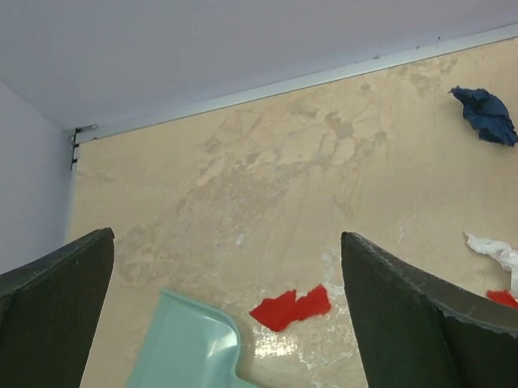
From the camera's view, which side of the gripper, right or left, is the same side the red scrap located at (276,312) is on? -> Right
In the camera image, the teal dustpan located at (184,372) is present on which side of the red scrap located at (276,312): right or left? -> Left
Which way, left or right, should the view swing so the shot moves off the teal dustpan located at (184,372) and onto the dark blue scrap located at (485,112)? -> Right
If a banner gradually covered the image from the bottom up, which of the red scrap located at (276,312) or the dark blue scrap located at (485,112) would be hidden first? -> The red scrap
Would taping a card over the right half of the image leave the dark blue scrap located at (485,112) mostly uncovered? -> No
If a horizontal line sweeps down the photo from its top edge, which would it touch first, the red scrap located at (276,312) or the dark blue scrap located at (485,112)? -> The dark blue scrap
